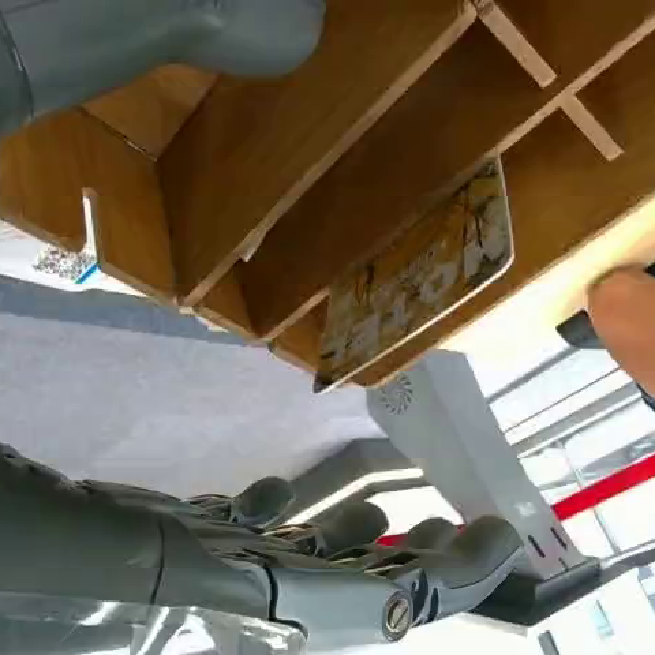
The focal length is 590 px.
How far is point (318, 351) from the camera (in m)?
0.183
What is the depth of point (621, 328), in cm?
52.3
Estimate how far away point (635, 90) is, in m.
0.137
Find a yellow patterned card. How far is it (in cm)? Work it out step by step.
Location: (416, 273)
Edges: (319, 356), (508, 208)
Apparent size = sqrt((508 - 319)**2 + (356 - 208)**2) = 240 px
Actual size ~ 5.4 cm
Distance = focal length * actual size / apparent size = 590 * 5.4 / 240 = 13.3 cm
